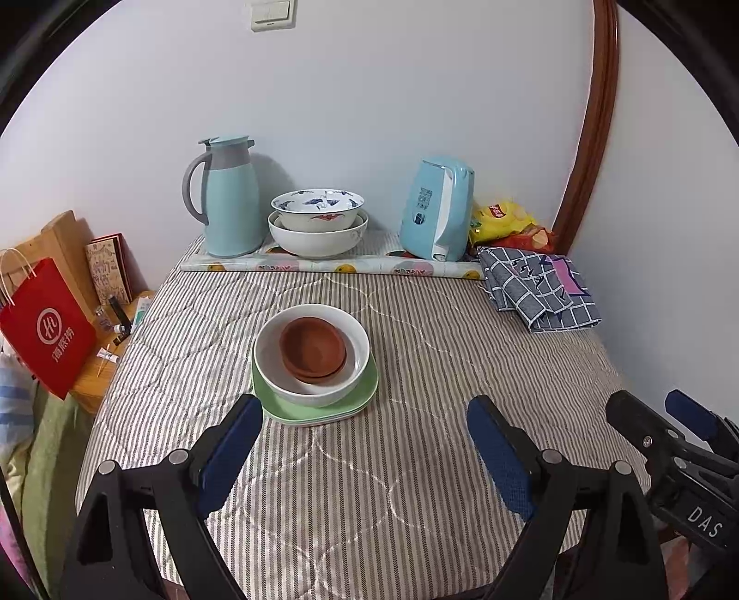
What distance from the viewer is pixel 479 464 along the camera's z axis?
279 mm

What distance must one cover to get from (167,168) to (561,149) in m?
0.997

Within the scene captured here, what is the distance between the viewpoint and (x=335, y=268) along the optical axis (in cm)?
49.9

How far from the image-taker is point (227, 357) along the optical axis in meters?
0.354

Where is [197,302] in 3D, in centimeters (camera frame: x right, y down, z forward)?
(-28.5, -3.2, 42.3)

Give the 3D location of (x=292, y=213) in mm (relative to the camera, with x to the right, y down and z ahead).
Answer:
(-123, -182, 443)

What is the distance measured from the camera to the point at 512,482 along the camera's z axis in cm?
6.9

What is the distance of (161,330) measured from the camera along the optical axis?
0.370 m

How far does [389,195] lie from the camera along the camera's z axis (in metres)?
0.610

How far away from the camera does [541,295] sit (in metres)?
0.478

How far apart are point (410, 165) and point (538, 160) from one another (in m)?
0.352

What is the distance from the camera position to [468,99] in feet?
1.488

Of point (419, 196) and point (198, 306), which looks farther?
point (419, 196)

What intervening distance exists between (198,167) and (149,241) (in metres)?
0.265

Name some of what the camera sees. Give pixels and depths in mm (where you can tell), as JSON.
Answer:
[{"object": "rolled mat", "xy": [333, 267], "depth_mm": 497}, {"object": "blue-patterned bowl", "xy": [317, 207]}, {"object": "teal thermos jug", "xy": [226, 199], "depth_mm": 443}, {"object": "larger white bowl", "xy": [318, 242], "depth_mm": 463}, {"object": "blue kettle", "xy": [437, 207], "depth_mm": 487}, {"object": "red bag", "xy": [45, 327]}]

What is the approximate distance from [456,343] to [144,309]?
0.712m

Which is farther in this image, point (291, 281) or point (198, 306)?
point (291, 281)
